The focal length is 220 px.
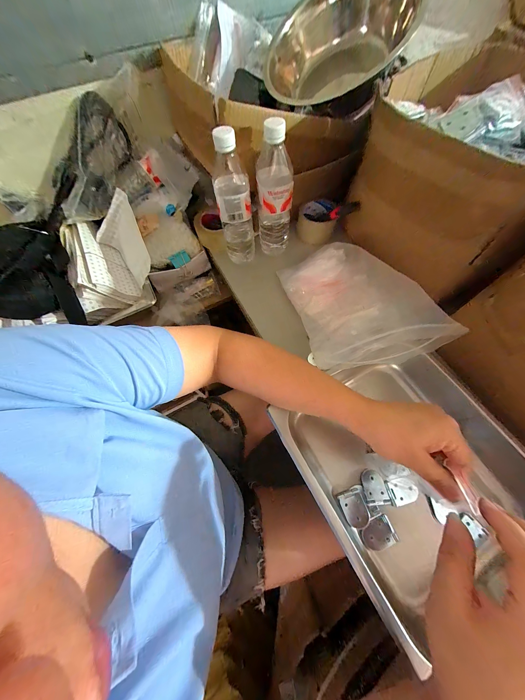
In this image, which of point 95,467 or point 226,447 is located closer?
point 95,467

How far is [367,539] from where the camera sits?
29.4 centimetres

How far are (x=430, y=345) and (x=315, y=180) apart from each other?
0.410 m

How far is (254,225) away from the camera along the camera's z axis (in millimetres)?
515

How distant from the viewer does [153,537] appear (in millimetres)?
222

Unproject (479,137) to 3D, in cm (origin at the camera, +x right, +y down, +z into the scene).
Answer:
(26.9, -26.4, 27.5)

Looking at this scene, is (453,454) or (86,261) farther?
(86,261)

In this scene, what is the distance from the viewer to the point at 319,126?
39.4 centimetres

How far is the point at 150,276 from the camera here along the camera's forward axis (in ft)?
1.751

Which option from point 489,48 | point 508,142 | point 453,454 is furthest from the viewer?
point 489,48

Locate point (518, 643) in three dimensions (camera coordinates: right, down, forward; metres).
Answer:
(0.156, 0.179, 0.134)

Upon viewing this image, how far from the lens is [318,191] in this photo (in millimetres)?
504

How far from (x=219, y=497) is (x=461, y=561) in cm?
26.7

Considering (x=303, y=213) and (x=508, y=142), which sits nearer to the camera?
(x=508, y=142)

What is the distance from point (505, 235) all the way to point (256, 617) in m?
1.225

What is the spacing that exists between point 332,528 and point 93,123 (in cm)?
81.6

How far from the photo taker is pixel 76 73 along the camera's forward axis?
485 mm

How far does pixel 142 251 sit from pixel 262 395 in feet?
1.356

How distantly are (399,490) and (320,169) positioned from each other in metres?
0.593

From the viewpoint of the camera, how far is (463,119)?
0.278 m

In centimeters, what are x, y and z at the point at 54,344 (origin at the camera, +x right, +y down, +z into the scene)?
(-17.2, -0.4, 18.3)

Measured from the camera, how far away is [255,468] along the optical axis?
59.1 cm

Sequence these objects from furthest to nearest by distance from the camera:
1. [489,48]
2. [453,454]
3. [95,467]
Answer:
[489,48] > [453,454] > [95,467]
